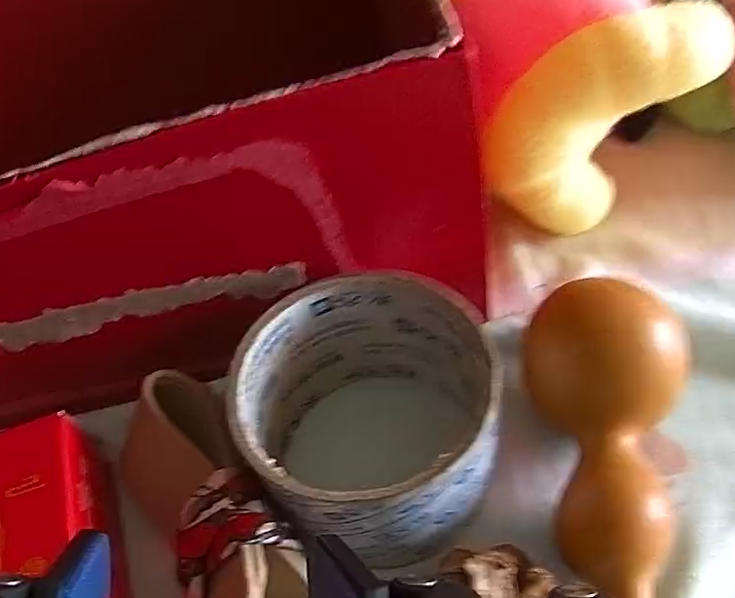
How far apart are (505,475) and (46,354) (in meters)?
0.193

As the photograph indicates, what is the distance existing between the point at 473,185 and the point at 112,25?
9.41 inches

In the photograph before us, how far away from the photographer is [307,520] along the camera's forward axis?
22.0 cm

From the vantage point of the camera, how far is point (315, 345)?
274 millimetres

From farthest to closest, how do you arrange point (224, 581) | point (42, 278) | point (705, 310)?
point (705, 310) → point (42, 278) → point (224, 581)

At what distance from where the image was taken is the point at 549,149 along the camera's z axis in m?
0.295

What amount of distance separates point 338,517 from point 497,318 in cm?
12.4

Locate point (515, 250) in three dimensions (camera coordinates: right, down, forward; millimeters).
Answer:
(68, -22, 328)

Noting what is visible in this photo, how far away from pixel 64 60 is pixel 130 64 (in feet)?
0.129

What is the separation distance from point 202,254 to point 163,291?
0.082ft

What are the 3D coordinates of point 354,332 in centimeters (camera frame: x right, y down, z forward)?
(-0.5, 1.3, 27.6)

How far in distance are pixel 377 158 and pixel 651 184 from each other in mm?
169

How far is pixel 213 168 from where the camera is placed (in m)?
0.229

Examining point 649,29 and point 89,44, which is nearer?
point 649,29

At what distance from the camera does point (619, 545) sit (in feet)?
0.708

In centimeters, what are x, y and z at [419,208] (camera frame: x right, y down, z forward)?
(1.9, -3.3, 26.3)

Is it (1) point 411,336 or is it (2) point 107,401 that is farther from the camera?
(2) point 107,401

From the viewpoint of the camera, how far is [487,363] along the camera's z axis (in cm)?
23.1

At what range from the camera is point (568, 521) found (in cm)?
22.9

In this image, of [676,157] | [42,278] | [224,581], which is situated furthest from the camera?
[676,157]

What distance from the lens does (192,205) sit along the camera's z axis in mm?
239

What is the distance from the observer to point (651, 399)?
0.761 feet

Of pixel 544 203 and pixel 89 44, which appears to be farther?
pixel 89 44
